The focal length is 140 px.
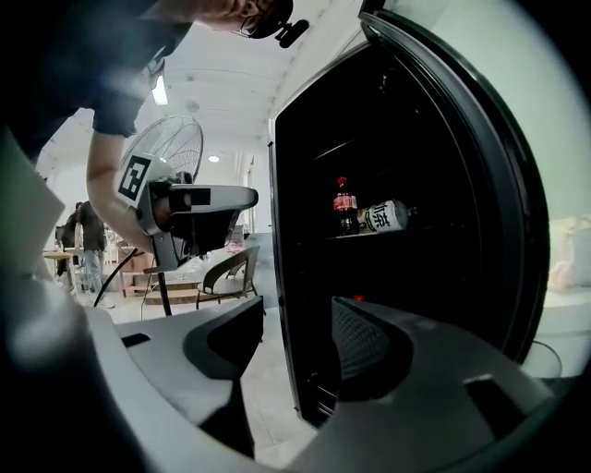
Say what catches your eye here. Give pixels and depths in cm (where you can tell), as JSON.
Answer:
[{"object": "chair", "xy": [225, 272]}, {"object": "soda bottle", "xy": [344, 207], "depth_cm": 33.7}, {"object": "white-labelled bottle", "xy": [383, 218], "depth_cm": 32.1}]

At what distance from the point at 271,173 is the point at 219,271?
748 mm

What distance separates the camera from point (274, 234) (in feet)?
1.05

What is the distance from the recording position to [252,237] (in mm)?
1418

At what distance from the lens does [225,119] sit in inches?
80.14

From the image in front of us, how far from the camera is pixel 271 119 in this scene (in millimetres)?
352

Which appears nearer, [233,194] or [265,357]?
[233,194]

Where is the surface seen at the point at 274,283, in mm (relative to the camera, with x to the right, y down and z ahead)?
(-253, 549, 1461)

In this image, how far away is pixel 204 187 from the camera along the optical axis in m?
0.14

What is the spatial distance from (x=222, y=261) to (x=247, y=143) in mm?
2918

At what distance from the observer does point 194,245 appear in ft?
0.59

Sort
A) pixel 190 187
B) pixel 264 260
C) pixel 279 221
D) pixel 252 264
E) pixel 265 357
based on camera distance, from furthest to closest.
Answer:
pixel 264 260 > pixel 252 264 > pixel 265 357 > pixel 279 221 > pixel 190 187

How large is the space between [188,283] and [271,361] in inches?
74.65

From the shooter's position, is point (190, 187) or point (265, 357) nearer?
point (190, 187)

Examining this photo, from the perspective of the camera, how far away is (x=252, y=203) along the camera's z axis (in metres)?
0.16

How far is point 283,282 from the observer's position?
30.6 cm

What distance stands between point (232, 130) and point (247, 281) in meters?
3.03

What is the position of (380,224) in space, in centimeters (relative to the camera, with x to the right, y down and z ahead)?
(21.9, -2.1, 33.4)
